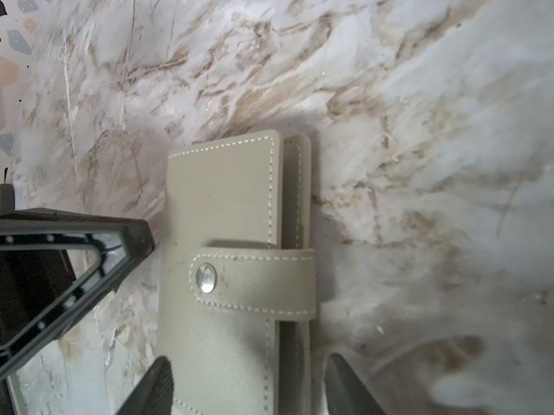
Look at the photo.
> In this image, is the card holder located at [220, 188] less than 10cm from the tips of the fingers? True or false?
True.
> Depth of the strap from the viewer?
10.3cm.
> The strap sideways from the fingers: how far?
0.6cm right.
